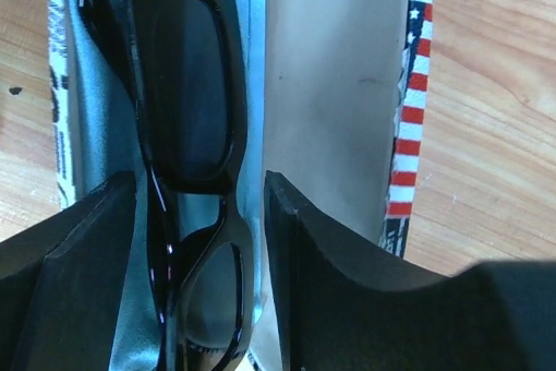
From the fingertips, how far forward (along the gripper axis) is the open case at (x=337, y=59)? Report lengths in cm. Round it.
~2 cm
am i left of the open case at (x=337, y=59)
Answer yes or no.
yes
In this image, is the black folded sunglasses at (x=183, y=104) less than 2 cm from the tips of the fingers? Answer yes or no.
no
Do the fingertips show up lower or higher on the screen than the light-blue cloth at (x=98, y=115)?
lower
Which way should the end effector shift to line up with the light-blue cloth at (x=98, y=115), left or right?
left
